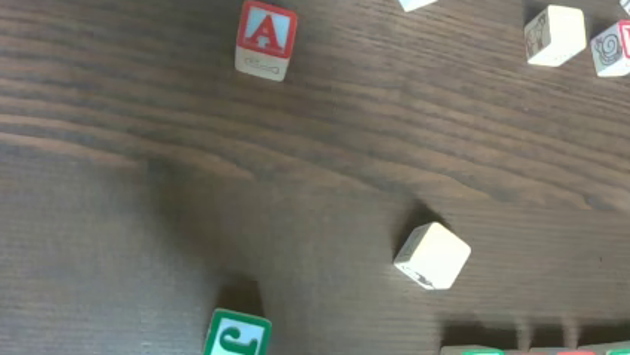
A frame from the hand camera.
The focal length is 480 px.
Estimate how far from the lens the pale-sided cube located at x=554, y=31 is. Tell me briefly.
Roughly 13.1 in.

check: width of the pale-sided cube located at x=554, y=31 < 3 in? Return a boolean.
true

Give me the range from the camera to the green cube located at x=238, y=336. Tell me briefly.
Around 9.8 in.

